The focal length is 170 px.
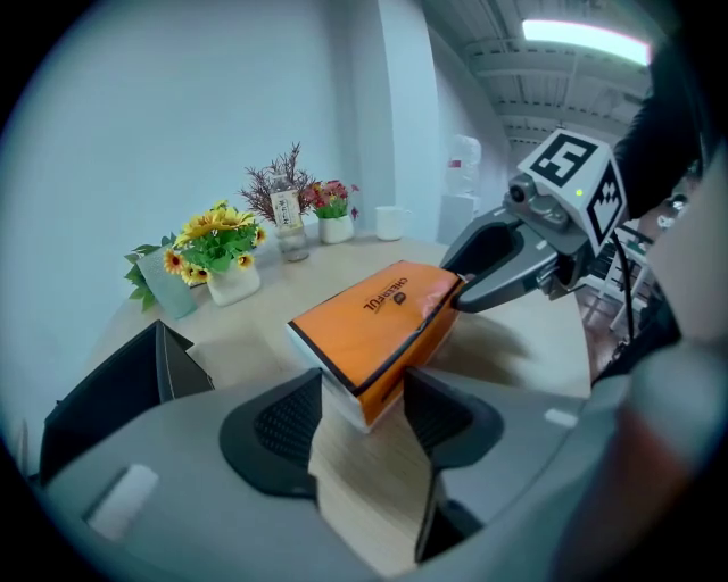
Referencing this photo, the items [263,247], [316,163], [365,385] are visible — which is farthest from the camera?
[316,163]

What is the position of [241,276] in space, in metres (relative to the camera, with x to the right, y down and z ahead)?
(-0.225, -0.021, 0.278)

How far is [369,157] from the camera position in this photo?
851mm

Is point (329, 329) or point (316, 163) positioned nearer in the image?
point (329, 329)

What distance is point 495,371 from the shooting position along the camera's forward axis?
146 millimetres

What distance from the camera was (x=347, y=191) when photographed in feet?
1.553

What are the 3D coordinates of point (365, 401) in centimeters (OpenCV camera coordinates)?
(0.1, 6.0, 8.1)

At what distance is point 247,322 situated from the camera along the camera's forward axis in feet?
0.780

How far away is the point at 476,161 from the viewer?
3.444 feet

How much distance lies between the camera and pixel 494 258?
0.569ft

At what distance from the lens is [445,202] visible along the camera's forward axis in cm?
132.8

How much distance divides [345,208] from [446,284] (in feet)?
1.431

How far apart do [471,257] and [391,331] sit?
0.459 feet

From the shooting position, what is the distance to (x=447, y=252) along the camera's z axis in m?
0.188

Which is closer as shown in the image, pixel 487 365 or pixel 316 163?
pixel 487 365

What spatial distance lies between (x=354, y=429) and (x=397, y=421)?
0.122 feet

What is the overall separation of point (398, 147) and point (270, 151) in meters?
0.640

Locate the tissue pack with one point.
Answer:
[381, 318]

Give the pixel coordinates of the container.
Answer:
(114, 398)
